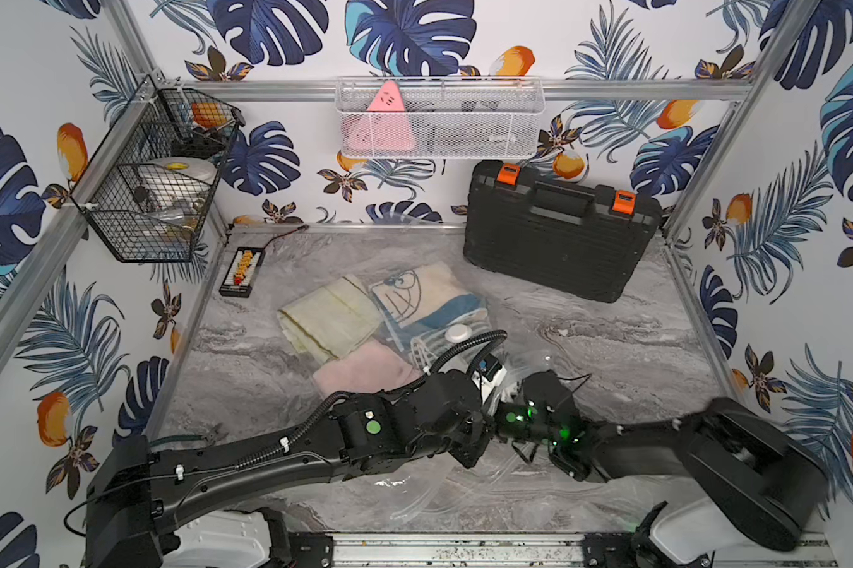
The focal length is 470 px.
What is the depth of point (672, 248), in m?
1.260
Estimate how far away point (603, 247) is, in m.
0.925
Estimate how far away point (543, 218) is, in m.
0.951
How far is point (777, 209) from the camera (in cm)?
89.9
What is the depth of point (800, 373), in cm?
84.3
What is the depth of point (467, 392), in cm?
54.7
